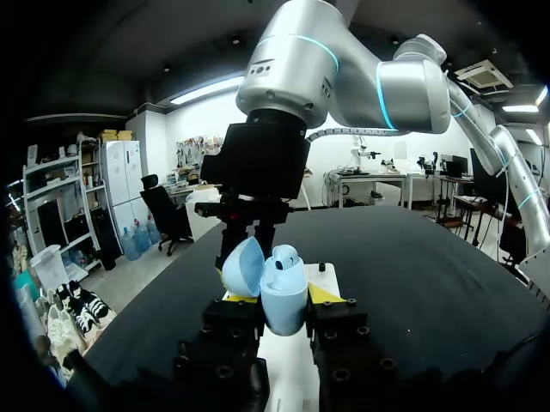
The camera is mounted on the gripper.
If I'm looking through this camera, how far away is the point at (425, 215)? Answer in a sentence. I'd estimate 2.54 m.
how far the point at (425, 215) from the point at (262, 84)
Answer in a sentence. I get 3.46 m.
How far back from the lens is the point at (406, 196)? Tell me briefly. Maybe 2.50 m.
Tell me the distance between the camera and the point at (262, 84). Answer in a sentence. The depth is 0.12 m.
